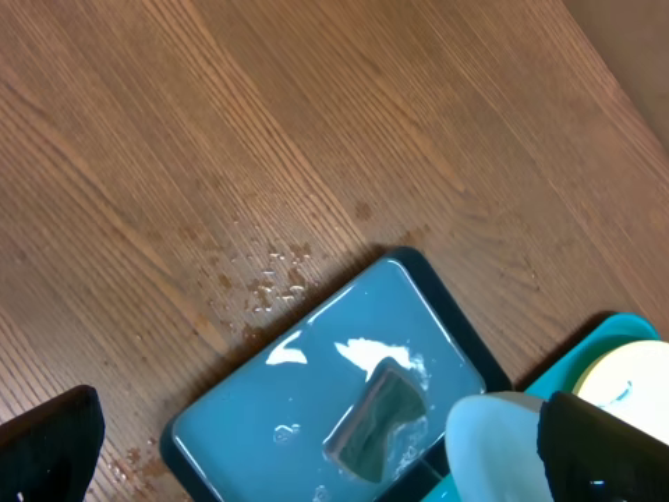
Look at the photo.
[INFO] camera depth of the spot at x=305, y=356: 40.4 cm
[INFO] viewer distance to the spot at x=35, y=333: 35.4 cm
[INFO] greater camera distance (the spot at x=439, y=116, the spot at x=227, y=335): the spot at x=439, y=116
[INFO] the spot at x=117, y=117 distance to camera: 38.9 cm
[INFO] Distance (the spot at x=35, y=333, the spot at x=227, y=335): 15.2 cm
